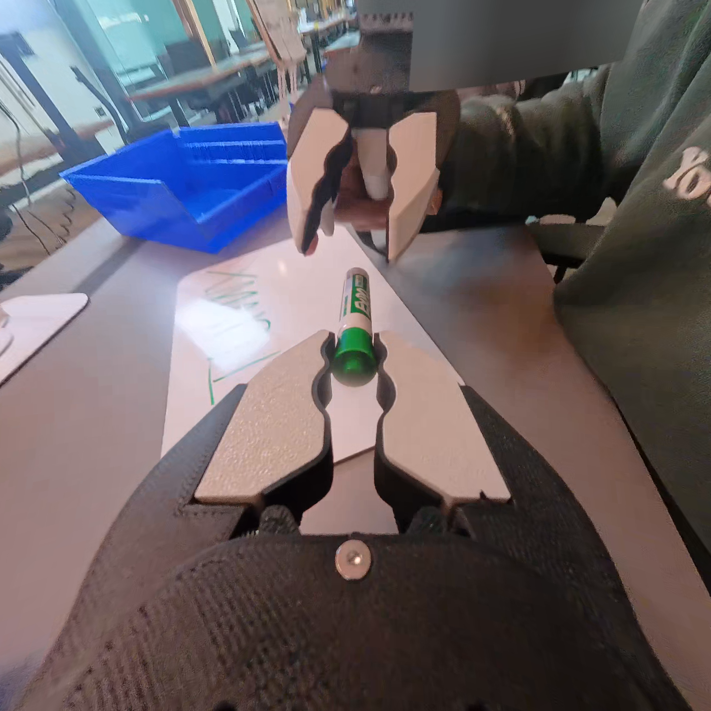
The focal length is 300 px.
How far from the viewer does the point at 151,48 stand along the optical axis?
4.454 meters

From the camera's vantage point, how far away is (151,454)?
0.751 feet

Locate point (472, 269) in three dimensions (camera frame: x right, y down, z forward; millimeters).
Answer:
(121, -89, 308)

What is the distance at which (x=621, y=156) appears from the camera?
0.259 metres

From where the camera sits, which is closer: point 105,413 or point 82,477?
point 82,477

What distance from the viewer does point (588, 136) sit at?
0.275 meters

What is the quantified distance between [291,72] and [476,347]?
1265 millimetres

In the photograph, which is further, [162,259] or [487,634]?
[162,259]

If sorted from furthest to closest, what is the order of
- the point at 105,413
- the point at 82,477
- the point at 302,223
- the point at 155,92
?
the point at 155,92
the point at 105,413
the point at 82,477
the point at 302,223

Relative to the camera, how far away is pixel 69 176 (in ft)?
1.479

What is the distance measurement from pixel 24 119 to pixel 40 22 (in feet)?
17.336

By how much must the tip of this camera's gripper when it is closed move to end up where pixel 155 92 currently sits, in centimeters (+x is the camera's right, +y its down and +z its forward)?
(-174.5, -229.0, 246.2)

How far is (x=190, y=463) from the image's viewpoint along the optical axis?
70 mm

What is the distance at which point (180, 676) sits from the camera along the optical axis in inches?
1.51

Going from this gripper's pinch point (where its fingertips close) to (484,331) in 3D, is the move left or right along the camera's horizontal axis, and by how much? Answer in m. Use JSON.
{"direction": "right", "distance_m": 0.109}

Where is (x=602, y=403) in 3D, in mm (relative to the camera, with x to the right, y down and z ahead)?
(163, 32, 197)

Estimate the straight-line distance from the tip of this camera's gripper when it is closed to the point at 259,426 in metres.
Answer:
0.075

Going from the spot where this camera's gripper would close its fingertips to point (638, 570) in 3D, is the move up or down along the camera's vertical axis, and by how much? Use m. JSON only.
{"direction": "down", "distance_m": 0.112}

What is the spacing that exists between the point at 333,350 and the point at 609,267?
0.200m

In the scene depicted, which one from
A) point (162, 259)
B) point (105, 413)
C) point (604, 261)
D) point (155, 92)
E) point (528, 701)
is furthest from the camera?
point (155, 92)

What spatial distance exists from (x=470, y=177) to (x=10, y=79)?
6.224m

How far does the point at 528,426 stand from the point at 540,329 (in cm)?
9.2

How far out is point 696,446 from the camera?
0.139m

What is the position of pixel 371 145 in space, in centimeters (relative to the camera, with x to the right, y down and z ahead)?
(1.1, -14.5, 20.5)

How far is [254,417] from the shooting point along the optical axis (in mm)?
83

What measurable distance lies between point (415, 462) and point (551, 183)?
353 millimetres
